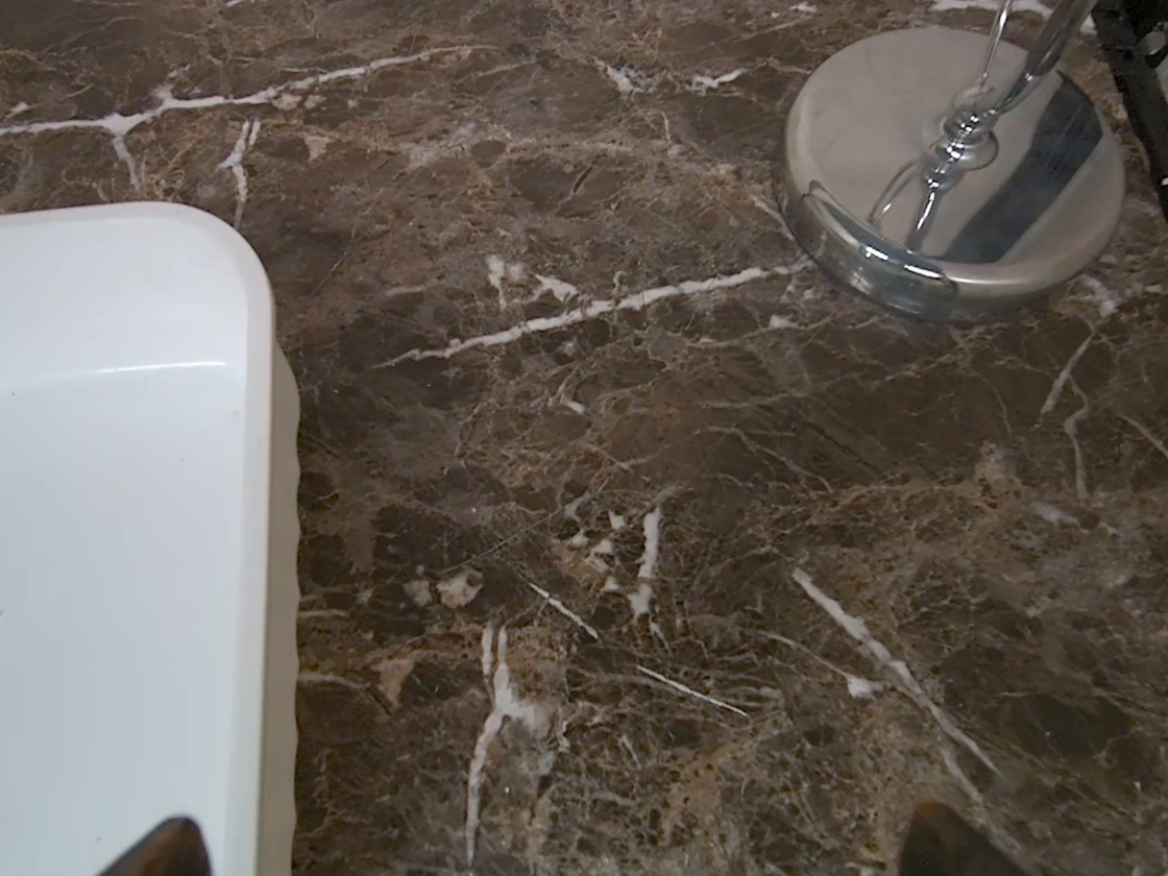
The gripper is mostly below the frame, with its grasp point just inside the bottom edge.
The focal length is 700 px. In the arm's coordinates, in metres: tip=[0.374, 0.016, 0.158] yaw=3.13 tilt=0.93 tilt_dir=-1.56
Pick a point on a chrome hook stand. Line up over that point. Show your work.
Chrome hook stand: pixel (990, 218)
Going straight down, the gripper lands at: (569, 842)
Error right in the image: about 0.175 m
Error up in the image: about 0.215 m
Image right, in the arm's axes = (cos(yaw), sin(yaw)) = (cos(3.13), sin(3.13)) = (-1.000, 0.012)
Image up, in the arm's axes = (-sin(yaw), cos(yaw)) = (-0.012, -1.000)
Move = error right * image right + error up * image up = 0.175 * (-1.000, 0.012) + 0.215 * (-0.012, -1.000) = (-0.178, -0.213) m
Goal = tip + move = (0.374, 0.016) + (-0.178, -0.213) = (0.196, -0.197) m
Length of the move = sqrt((-0.178)^2 + (-0.213)^2) = 0.278 m
Lined up before the move (within 0.02 m)? 0.278 >= 0.02, so no
